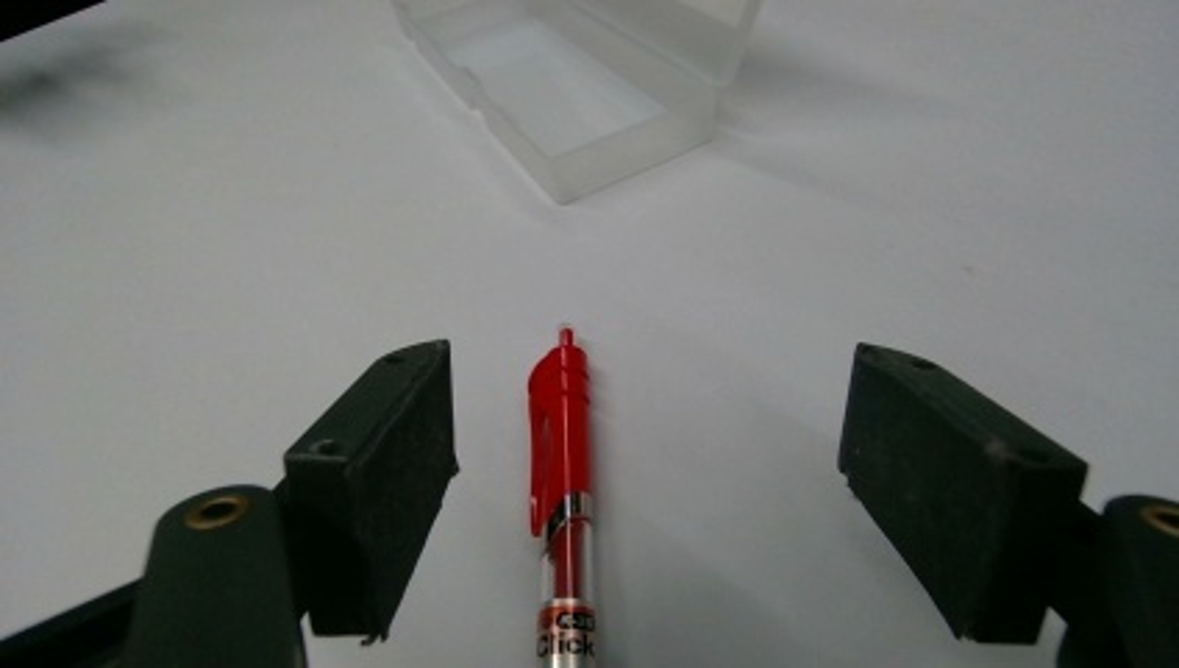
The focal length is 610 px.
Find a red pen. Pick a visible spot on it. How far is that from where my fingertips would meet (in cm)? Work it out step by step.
Where the fingertips would meet: pixel (636, 369), depth ≈ 11.2 cm
Red pen: pixel (557, 382), depth ≈ 15.5 cm
Forward = object depth − fingertip depth = 15.5 − 11.2 = 4.3 cm
Right of the fingertips ≈ -1.7 cm
Down from the fingertips ≈ 0.6 cm
Straight-line distance = √(forward² + right² + down²) = √(4.3² + (-1.7)² + 0.6²) = 4.7 cm
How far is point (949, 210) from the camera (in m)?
0.190
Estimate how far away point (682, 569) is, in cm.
13.0
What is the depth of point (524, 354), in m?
0.176
